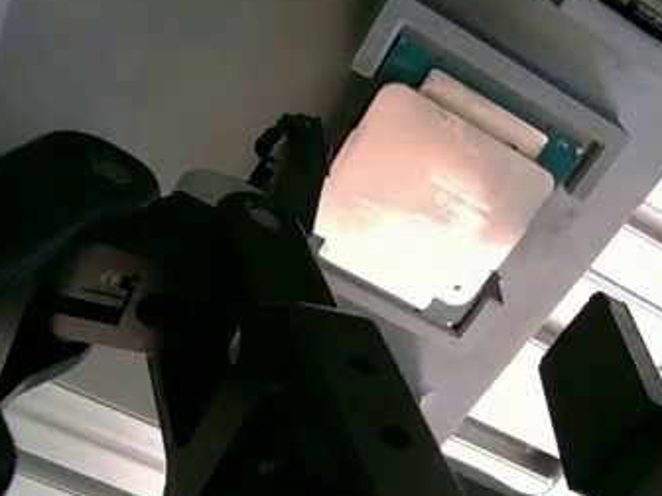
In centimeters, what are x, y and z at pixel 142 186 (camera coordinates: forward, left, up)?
(11.0, 2.6, 0.8)

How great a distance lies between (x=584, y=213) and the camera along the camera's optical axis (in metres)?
0.180

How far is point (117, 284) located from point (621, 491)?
0.081 m

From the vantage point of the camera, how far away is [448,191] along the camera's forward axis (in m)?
0.164

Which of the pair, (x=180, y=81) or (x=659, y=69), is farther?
(x=180, y=81)

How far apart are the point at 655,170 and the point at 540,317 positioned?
4.6 centimetres

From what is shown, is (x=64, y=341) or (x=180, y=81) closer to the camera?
(x=64, y=341)

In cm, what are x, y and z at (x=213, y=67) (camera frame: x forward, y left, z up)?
(17.3, 2.5, 3.9)

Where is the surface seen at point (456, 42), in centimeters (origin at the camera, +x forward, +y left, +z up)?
(15.3, -2.5, 4.0)

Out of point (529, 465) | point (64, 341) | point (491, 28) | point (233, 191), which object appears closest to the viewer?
point (64, 341)

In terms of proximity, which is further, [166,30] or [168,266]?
[166,30]

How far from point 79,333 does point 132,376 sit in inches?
4.55

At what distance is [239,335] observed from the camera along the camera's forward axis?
10.5cm

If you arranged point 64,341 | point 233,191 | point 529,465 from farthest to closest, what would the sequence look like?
point 529,465, point 233,191, point 64,341

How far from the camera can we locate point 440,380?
208 mm

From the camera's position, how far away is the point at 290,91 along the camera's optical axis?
0.174 meters

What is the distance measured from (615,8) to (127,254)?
0.309 feet

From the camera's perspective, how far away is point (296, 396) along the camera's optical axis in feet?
0.292

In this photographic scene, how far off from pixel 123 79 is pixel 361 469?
0.126 meters

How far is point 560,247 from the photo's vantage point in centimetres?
18.4

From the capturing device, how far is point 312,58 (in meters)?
0.170

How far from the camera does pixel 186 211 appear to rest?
0.376ft

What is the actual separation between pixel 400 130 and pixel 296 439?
87 mm
